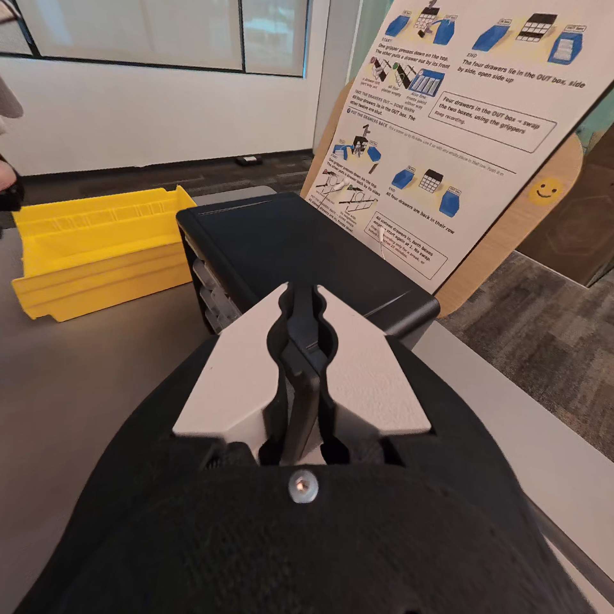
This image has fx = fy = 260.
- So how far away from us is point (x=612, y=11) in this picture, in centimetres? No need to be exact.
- Depth: 22 cm.
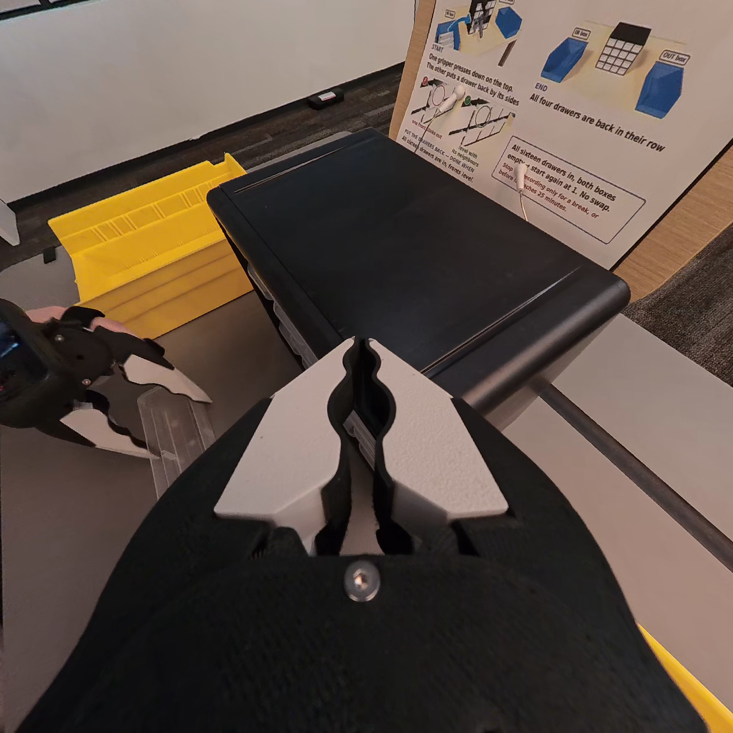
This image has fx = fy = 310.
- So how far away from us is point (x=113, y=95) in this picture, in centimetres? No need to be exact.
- Depth: 194 cm.
